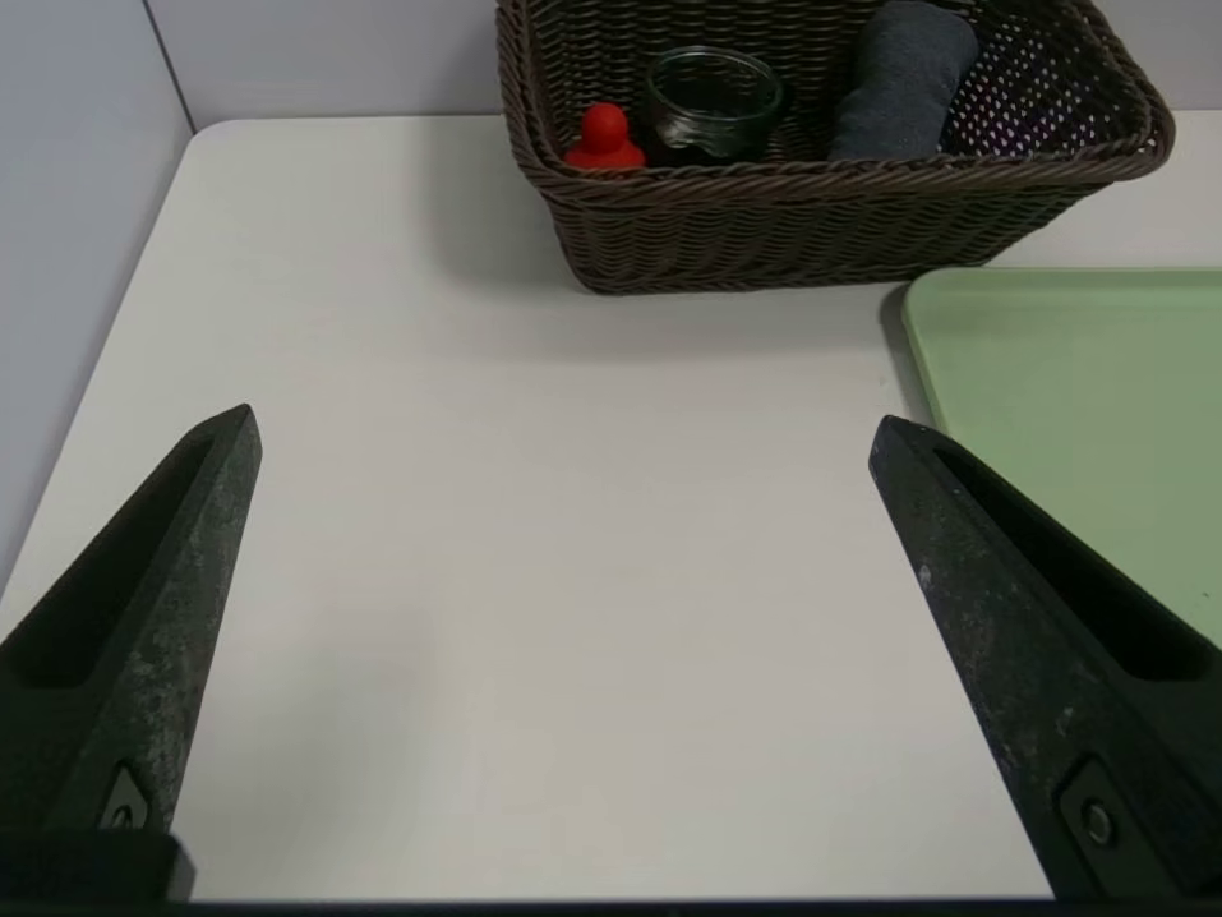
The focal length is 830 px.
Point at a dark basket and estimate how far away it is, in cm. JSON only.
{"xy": [792, 219], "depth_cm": 38.4}
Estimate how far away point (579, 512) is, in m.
0.373
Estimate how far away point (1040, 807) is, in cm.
8.5
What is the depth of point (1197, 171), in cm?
49.4
